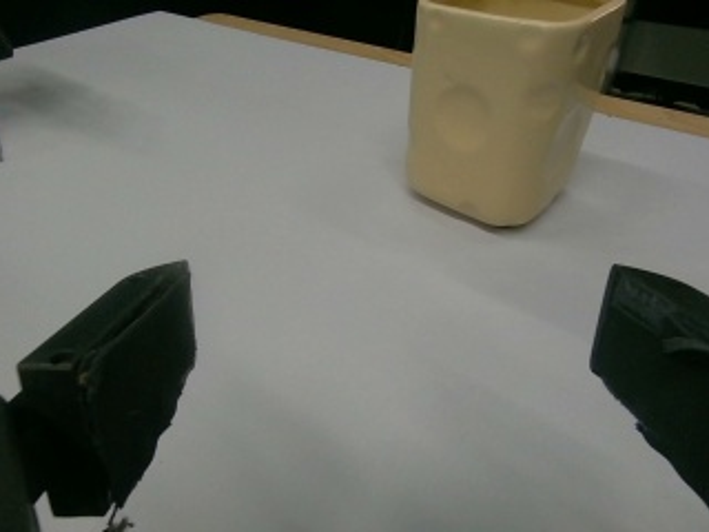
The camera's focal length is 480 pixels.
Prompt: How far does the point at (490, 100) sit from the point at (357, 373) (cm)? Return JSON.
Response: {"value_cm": 14}

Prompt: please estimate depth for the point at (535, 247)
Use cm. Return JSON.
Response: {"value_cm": 26}

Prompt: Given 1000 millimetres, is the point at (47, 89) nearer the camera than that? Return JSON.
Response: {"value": true}

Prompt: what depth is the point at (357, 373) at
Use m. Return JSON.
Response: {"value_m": 0.20}

